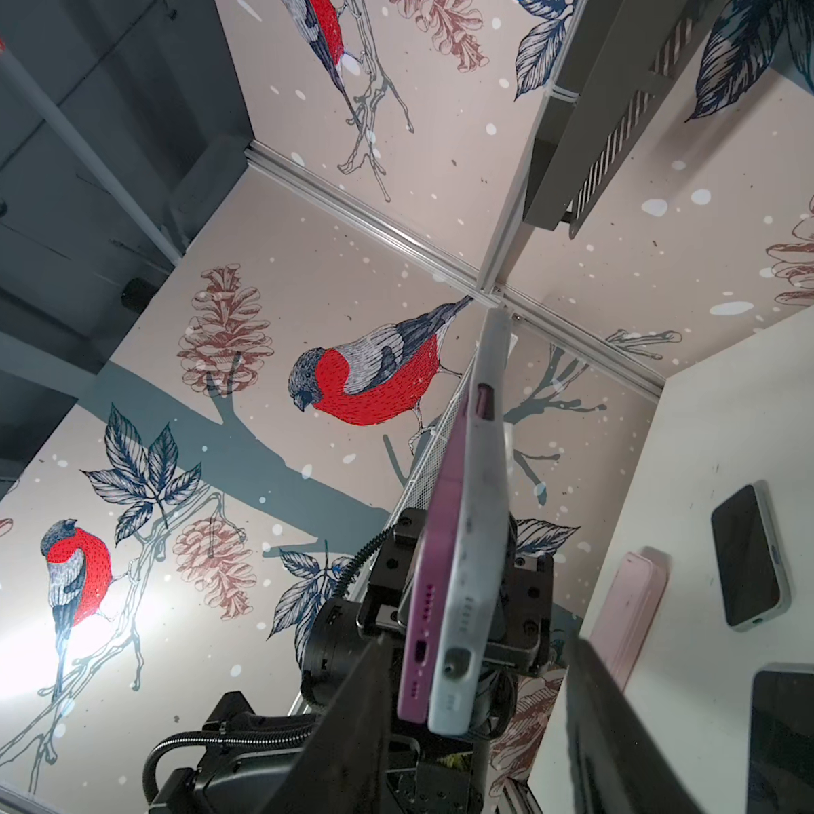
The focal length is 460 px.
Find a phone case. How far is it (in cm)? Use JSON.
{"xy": [622, 625], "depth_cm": 62.3}
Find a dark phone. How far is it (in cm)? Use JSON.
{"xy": [744, 547], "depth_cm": 50.4}
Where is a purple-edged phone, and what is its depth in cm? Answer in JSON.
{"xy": [446, 501], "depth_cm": 10.2}
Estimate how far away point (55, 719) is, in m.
0.687
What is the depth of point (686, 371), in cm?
85.1
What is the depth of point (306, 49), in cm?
66.6
